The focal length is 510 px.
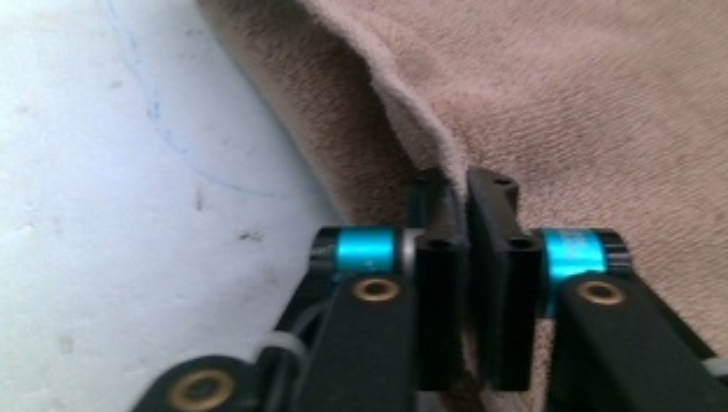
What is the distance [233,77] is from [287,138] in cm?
2.6

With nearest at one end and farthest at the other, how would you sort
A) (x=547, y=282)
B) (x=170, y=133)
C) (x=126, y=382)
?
(x=547, y=282) < (x=126, y=382) < (x=170, y=133)

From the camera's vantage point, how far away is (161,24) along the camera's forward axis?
146mm

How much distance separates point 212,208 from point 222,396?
0.070m

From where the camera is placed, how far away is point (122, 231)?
11.7cm

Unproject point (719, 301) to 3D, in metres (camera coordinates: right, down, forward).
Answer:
(0.083, 0.022, 0.111)

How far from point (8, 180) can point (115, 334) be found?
4.6 cm

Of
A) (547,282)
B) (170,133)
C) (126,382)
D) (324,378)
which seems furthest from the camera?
(170,133)

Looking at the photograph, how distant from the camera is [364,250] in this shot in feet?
0.266

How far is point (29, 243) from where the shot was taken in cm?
11.4

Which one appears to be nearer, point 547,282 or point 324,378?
point 324,378

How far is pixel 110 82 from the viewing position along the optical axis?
5.32 inches

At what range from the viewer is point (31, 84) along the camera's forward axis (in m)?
0.132

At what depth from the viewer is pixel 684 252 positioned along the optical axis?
0.118 meters

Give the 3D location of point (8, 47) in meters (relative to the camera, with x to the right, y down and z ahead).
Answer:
(-0.093, -0.042, 0.137)

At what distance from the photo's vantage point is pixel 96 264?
0.113m

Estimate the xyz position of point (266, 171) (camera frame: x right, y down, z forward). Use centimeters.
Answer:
(-2.4, -0.9, 12.8)

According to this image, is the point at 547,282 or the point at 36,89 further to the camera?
the point at 36,89

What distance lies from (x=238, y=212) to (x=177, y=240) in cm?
1.4

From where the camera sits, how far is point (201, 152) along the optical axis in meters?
0.129

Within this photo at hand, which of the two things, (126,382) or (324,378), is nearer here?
(324,378)

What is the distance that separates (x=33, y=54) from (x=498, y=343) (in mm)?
137
